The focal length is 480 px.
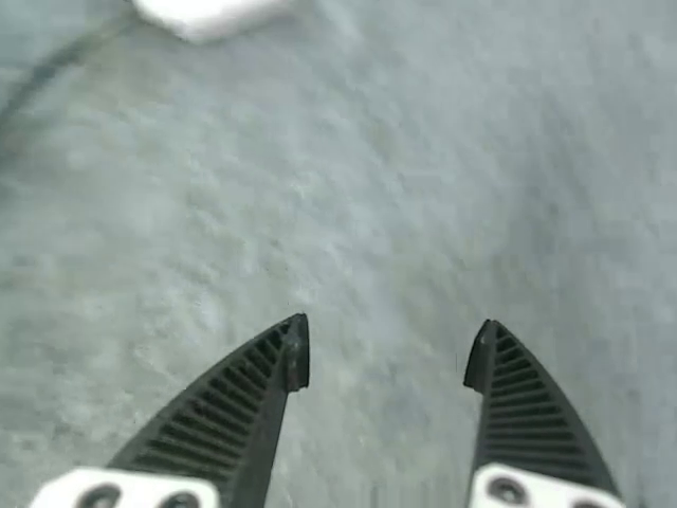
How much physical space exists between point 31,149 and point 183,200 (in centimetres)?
6.2

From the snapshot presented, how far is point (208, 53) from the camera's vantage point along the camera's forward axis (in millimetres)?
202

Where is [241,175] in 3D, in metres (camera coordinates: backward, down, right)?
(-0.207, -0.032, -0.040)

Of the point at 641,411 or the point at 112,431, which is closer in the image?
the point at 112,431

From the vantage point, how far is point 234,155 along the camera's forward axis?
0.675ft

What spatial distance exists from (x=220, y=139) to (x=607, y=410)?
0.231 meters

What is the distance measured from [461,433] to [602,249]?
4.50 inches

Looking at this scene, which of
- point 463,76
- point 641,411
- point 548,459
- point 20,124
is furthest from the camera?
point 641,411

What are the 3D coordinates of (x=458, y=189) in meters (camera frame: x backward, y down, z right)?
(-0.225, -0.027, 0.058)

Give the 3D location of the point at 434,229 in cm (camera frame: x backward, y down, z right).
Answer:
(-22.4, -0.9, 4.7)

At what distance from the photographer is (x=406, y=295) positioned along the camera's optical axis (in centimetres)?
22.3

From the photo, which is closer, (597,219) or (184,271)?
(184,271)

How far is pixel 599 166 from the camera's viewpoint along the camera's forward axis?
0.776ft

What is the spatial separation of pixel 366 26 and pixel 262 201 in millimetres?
90

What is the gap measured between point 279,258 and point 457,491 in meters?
0.142

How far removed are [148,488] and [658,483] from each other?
28.3 cm

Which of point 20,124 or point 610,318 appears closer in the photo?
point 20,124

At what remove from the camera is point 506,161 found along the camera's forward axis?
228 millimetres

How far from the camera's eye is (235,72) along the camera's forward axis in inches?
8.04

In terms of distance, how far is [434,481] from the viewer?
0.757 ft

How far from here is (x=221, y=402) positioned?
0.310ft

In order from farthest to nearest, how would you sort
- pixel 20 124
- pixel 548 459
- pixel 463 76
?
pixel 463 76, pixel 20 124, pixel 548 459

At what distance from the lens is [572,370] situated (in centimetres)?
24.1
